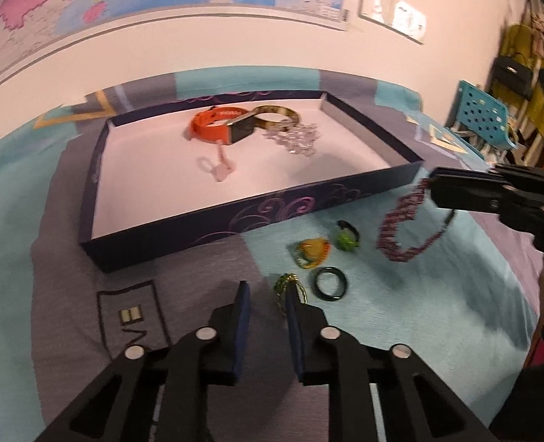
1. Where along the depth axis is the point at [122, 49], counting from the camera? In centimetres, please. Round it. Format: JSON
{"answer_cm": 22}
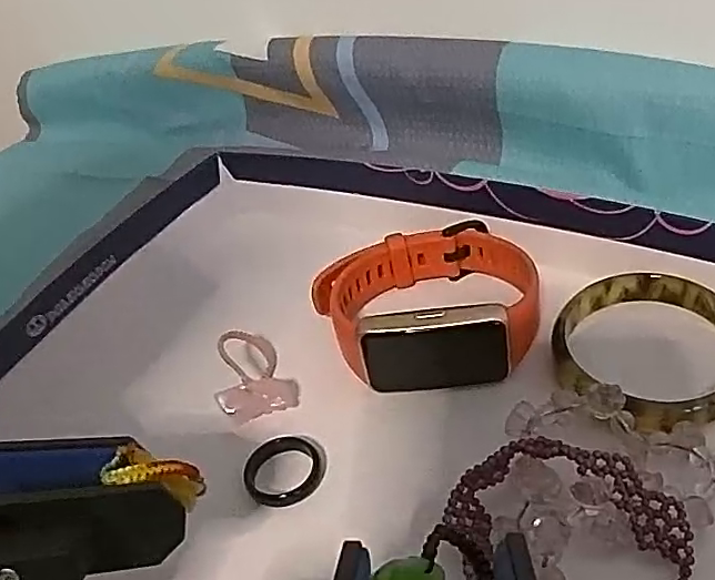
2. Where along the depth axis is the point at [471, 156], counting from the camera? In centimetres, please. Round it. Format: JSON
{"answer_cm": 33}
